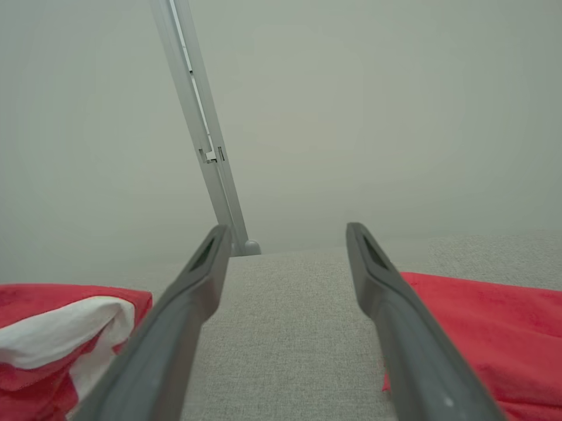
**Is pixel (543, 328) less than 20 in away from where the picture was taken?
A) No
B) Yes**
B

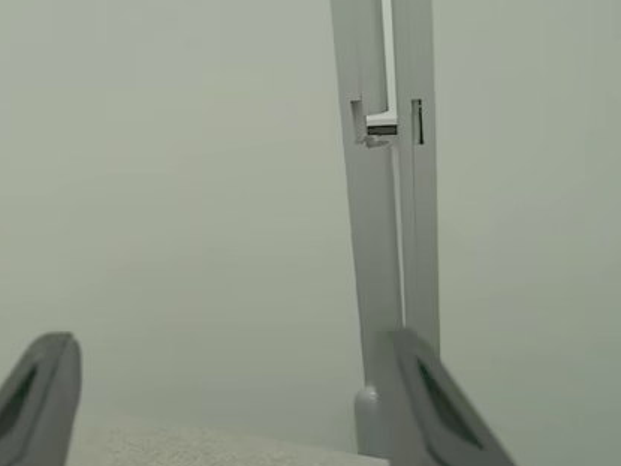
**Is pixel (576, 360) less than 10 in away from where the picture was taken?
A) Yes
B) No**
B

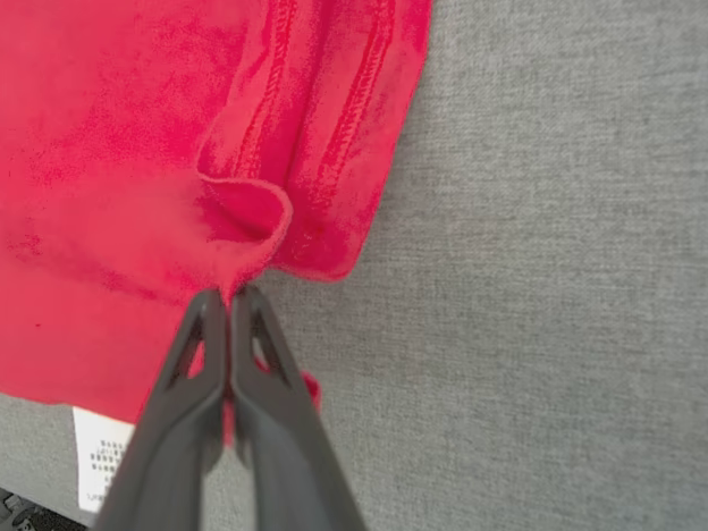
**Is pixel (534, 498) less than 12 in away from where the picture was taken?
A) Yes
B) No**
A

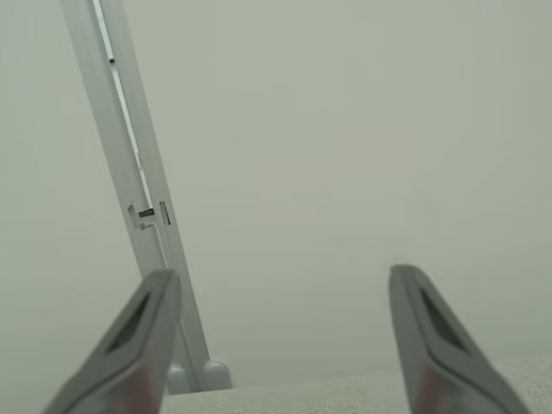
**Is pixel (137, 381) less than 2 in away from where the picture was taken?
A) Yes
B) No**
B

